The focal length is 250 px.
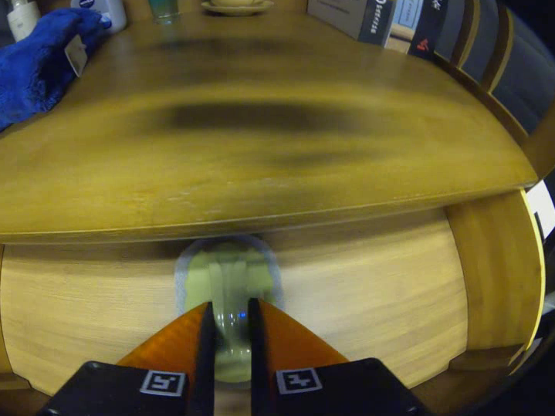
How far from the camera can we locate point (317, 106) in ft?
0.40

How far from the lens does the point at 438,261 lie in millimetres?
221

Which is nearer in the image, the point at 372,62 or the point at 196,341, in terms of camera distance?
the point at 196,341

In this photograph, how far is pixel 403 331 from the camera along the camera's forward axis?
0.608 ft

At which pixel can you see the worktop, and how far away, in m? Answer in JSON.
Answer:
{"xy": [227, 165], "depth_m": 0.095}

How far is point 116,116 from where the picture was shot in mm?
103

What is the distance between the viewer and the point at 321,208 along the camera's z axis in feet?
0.30

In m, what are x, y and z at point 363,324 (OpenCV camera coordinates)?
(0.077, 0.112, 0.185)

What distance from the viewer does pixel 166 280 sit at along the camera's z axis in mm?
183

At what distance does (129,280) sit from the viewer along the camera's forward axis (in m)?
0.18

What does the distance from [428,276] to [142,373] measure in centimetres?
25.0

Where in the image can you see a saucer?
(236, 10)

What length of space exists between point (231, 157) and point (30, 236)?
98 millimetres

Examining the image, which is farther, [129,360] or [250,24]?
[250,24]

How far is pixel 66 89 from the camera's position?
11.6 centimetres

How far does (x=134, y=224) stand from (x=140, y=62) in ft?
0.50

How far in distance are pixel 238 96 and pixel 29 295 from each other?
0.927 ft

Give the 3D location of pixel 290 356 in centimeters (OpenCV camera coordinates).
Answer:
(0.8, 6.6, 8.3)

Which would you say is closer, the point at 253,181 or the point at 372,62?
the point at 253,181
